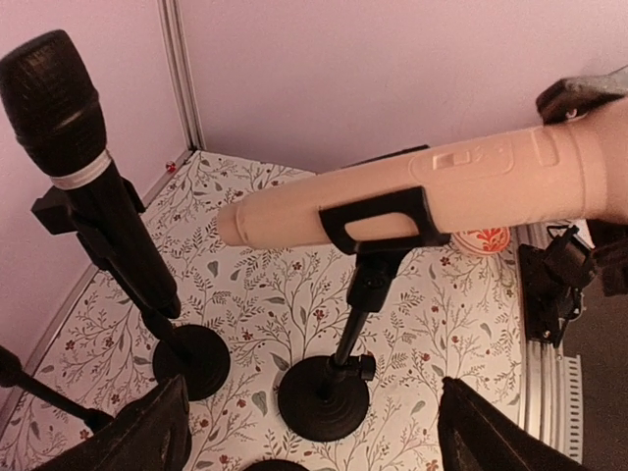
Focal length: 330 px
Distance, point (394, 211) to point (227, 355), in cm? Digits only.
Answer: 37.3
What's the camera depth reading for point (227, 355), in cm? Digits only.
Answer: 42.1
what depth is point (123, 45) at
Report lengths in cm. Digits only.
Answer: 46.2
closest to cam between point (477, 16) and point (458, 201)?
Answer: point (458, 201)
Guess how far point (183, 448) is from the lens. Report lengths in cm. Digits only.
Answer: 8.6
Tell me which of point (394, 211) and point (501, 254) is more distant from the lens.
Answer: point (501, 254)
